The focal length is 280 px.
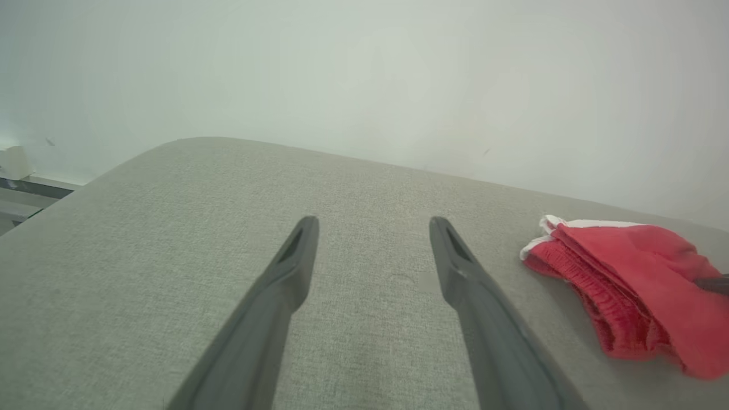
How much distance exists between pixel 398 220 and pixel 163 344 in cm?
22.1

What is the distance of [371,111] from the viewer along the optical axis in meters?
0.570

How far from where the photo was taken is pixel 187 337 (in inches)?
6.73

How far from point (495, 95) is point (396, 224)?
1.370ft

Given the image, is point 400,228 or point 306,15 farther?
point 306,15

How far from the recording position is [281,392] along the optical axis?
0.156 m

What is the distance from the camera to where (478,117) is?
563 millimetres

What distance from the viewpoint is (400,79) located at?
533 millimetres

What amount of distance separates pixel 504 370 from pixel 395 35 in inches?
22.26

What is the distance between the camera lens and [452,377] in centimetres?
17.5

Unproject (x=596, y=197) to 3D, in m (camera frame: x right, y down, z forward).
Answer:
(0.551, -0.042, 0.638)

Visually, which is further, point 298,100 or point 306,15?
point 298,100

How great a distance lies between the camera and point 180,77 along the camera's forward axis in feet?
1.815

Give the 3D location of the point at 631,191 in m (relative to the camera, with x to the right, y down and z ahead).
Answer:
(0.631, -0.055, 0.626)

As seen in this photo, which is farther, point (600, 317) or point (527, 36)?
point (527, 36)

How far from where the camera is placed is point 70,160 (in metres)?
0.681

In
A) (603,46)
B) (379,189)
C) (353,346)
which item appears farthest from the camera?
(603,46)

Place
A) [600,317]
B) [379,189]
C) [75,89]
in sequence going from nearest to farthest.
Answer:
[600,317]
[379,189]
[75,89]

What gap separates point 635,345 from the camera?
180 mm

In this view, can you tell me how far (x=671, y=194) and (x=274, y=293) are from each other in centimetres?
93.7

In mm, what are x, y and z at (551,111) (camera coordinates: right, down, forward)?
(376, -209, 547)

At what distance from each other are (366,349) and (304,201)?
173mm

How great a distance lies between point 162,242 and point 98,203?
0.372ft
